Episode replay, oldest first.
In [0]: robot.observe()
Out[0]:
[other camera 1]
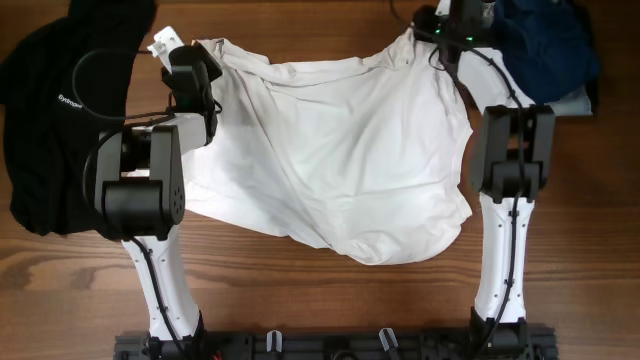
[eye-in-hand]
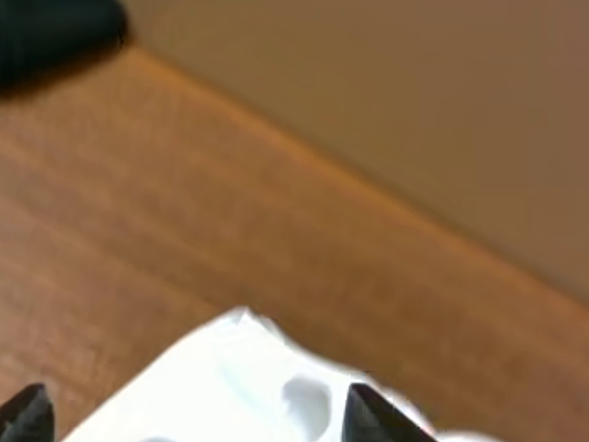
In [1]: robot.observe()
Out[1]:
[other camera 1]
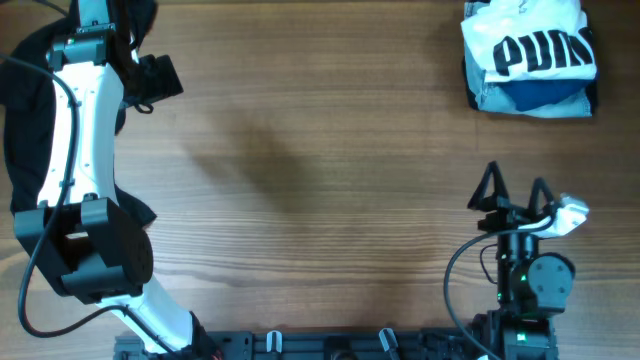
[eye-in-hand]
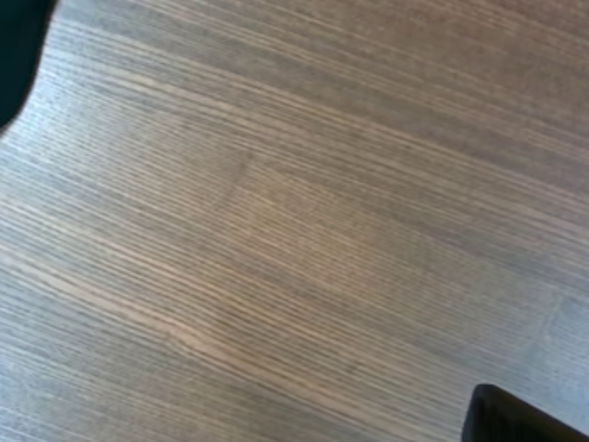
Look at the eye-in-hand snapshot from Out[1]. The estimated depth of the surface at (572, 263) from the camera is 28.4 centimetres.
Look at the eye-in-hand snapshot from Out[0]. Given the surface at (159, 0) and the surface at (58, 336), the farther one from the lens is the surface at (159, 0).
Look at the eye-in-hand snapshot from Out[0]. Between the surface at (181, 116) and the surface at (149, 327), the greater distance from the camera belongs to the surface at (181, 116).
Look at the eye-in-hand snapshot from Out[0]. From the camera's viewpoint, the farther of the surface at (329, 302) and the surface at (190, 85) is the surface at (190, 85).
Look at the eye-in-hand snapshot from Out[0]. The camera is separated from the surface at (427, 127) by 22.9 centimetres.
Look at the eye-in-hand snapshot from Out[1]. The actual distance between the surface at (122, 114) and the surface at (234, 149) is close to 5.4 centimetres.
